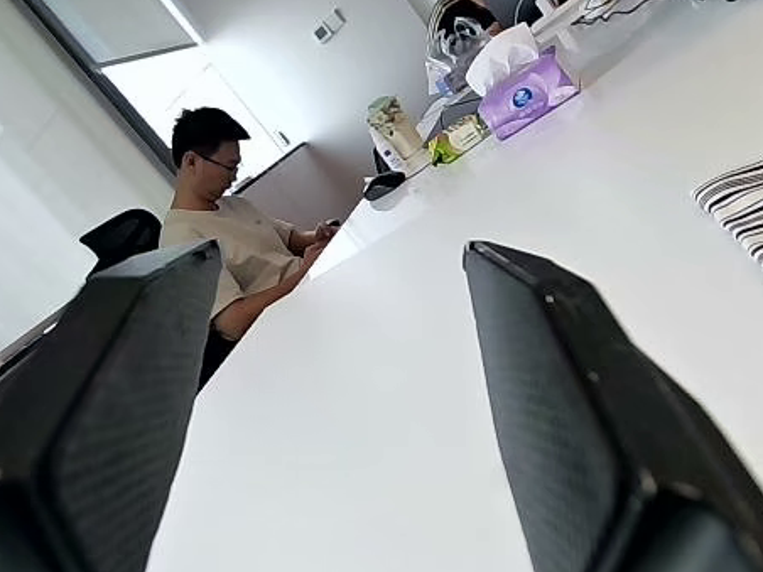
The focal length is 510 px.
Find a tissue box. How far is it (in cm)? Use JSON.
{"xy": [520, 98], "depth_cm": 71.2}
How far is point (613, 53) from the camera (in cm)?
73.2
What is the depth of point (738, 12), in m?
0.518
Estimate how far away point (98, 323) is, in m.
0.067
